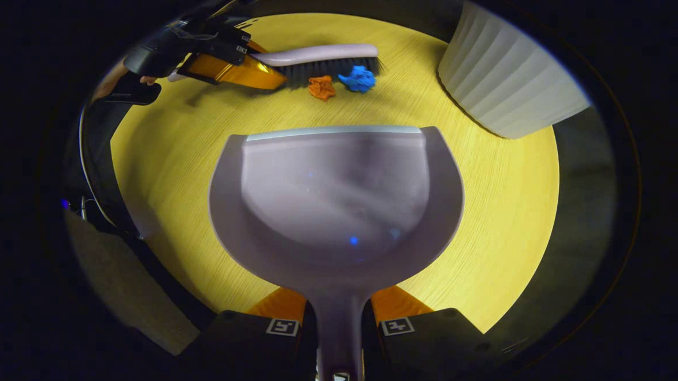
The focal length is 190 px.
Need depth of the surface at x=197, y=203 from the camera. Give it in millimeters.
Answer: Maybe 182 mm.
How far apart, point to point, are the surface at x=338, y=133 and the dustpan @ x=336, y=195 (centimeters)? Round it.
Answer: About 7 cm, straight-line.
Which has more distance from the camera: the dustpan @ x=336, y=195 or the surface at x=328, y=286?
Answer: I'd go with the dustpan @ x=336, y=195.
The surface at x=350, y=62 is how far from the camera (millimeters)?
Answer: I'd estimate 174 mm.
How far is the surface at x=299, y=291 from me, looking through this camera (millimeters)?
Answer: The depth is 103 mm.
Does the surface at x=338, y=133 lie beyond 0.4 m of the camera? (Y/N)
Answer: N
